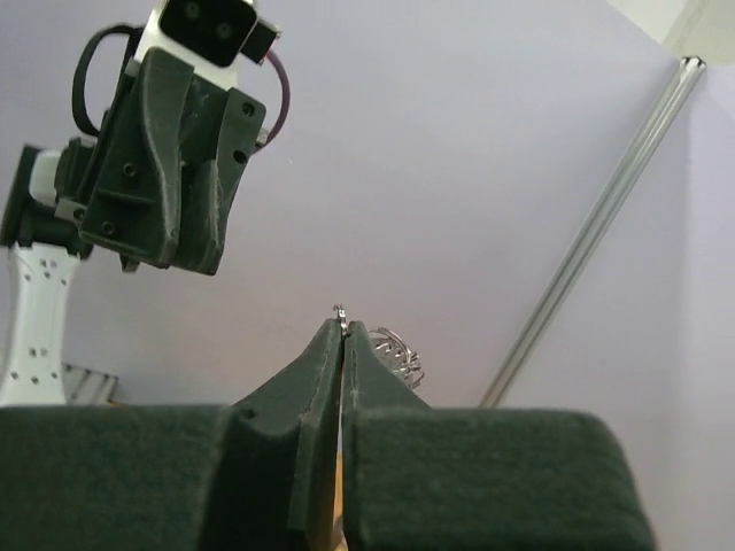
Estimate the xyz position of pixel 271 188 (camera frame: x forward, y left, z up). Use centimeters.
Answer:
(72.8, 15.1, 13.7)

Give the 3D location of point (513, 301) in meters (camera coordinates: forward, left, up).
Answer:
(0.914, -0.307, -0.059)

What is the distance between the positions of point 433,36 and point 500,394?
71.3cm

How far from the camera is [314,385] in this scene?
0.295ft

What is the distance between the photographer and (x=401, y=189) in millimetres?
778

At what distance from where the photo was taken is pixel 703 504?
0.579m

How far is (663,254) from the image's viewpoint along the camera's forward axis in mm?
745

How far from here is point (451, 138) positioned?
767mm

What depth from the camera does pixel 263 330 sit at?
0.809 metres

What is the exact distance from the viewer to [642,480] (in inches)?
25.69

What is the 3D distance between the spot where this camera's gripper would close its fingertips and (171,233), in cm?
7.9

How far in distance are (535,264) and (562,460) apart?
0.925 metres

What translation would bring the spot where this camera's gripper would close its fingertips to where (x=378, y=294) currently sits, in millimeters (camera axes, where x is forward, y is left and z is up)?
(689, -33, -21)

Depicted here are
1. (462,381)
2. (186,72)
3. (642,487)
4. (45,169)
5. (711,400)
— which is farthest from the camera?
(462,381)

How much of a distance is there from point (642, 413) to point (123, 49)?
0.938 meters

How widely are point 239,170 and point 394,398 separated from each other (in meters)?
0.172

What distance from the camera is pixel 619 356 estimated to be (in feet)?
2.472

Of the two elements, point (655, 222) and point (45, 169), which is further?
point (655, 222)

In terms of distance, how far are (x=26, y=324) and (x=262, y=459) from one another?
0.542 m

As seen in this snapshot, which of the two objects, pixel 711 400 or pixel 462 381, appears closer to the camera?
pixel 711 400

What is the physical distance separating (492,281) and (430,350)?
18.6 centimetres

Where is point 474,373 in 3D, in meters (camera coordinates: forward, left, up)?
(0.955, -0.237, -0.216)

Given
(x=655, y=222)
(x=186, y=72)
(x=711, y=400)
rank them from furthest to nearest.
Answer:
(x=655, y=222), (x=711, y=400), (x=186, y=72)

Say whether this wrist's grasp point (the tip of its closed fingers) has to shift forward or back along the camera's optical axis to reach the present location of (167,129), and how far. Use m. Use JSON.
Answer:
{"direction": "forward", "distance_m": 0.053}

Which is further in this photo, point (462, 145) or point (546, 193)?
point (546, 193)

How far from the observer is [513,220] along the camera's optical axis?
850mm

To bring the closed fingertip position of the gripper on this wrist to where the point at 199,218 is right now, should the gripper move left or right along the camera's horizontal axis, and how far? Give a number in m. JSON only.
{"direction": "left", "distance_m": 0.066}
